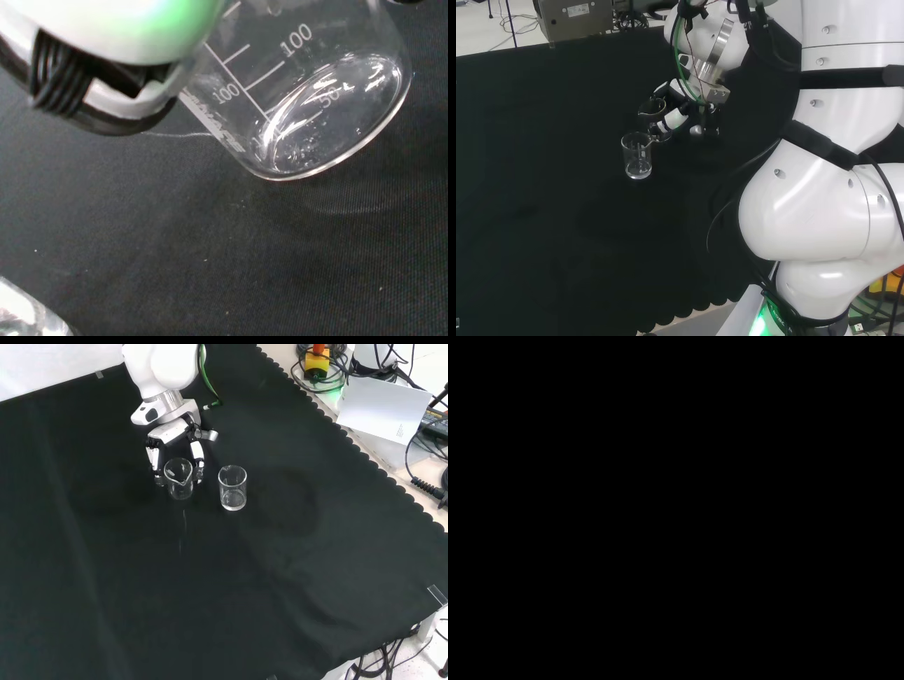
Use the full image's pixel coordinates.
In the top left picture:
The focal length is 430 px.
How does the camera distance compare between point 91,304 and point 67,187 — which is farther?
point 67,187

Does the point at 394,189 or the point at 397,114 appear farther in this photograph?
the point at 397,114

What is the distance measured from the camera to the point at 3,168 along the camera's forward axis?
0.30 meters

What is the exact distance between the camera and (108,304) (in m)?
0.15

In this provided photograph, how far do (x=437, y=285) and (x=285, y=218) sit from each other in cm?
5.0

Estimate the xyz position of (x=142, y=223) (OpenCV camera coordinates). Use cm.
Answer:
(-3.4, 2.3, 17.5)

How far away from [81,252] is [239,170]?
0.08 m

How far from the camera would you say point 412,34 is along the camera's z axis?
0.570 feet

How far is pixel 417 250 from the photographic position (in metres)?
0.11

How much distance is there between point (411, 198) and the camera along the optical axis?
12.1cm

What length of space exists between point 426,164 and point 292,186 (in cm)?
4.2

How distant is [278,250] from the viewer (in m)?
0.13

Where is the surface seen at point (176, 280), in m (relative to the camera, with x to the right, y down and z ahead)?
(-0.016, 0.038, 0.144)

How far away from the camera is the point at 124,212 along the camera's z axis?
188 mm

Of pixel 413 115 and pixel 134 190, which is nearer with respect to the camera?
pixel 413 115

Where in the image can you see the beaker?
[315, 105]

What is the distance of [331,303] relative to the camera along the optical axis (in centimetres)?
11.1

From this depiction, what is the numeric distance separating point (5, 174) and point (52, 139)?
0.125ft
